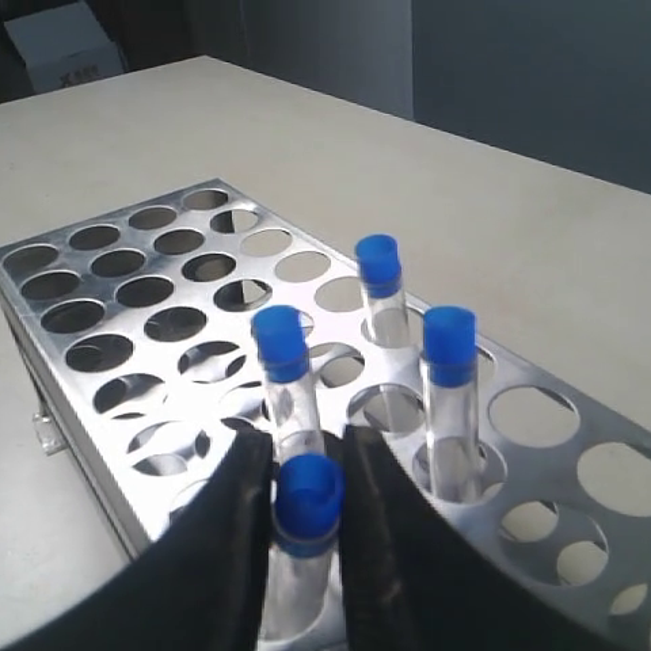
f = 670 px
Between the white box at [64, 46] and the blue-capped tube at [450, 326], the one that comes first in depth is the blue-capped tube.
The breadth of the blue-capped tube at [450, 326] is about 1cm.
